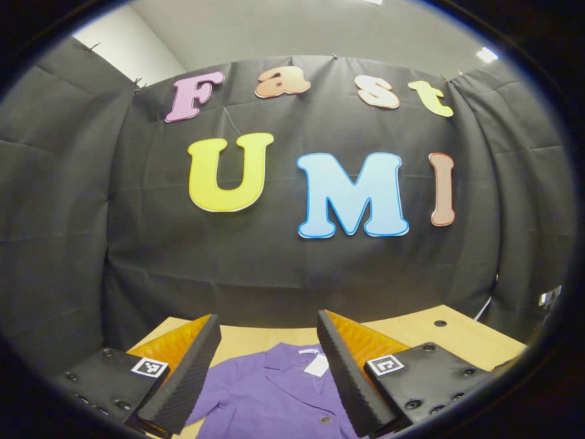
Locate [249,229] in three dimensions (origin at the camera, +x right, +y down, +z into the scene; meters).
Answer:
(-0.136, 0.034, 0.633)

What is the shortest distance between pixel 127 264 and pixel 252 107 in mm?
865

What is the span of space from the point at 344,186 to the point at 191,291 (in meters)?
0.674

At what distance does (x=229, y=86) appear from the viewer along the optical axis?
613 millimetres

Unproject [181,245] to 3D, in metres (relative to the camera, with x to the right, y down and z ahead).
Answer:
(-0.386, 0.105, 0.639)

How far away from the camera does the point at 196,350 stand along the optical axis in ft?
0.260

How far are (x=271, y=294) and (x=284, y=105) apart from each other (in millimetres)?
733

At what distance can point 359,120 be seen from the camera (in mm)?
606

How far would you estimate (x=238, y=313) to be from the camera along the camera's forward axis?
0.652m

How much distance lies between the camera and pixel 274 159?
61.4 centimetres

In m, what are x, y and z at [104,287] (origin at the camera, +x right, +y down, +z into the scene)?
(-0.895, 0.375, 0.630)

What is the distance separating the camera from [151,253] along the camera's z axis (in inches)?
25.27

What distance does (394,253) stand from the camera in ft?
2.088

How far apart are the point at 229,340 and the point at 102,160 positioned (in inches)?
40.27

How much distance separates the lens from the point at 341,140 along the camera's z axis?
24.14 inches

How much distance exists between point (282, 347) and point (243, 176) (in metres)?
0.615

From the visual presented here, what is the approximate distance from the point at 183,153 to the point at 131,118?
43.6cm

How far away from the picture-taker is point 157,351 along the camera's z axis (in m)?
0.067
